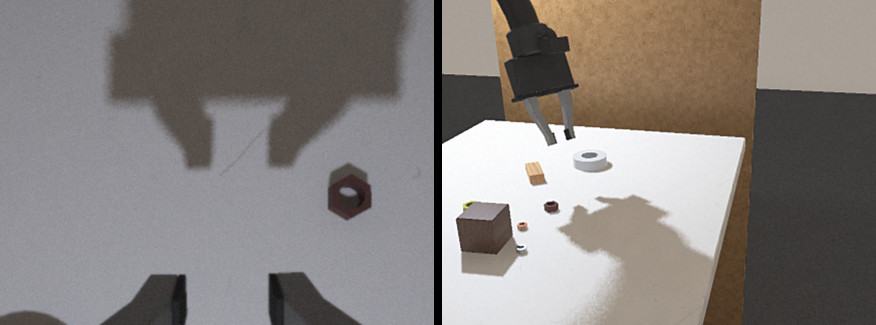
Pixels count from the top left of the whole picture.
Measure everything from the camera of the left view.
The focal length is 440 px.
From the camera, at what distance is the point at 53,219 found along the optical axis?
22.7cm

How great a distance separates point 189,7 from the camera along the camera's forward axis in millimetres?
258

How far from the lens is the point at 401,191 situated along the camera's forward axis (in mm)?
227

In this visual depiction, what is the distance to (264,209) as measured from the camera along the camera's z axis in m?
0.226

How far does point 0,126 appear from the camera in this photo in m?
0.241

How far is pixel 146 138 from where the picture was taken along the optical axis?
0.780 ft

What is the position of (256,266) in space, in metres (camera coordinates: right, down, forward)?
(0.020, 0.053, 0.218)

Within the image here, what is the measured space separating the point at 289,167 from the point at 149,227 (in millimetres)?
78

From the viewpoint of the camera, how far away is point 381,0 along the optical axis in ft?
0.846

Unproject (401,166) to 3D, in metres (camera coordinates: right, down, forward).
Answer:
(0.097, 0.003, 0.231)

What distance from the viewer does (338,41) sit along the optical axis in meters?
0.251
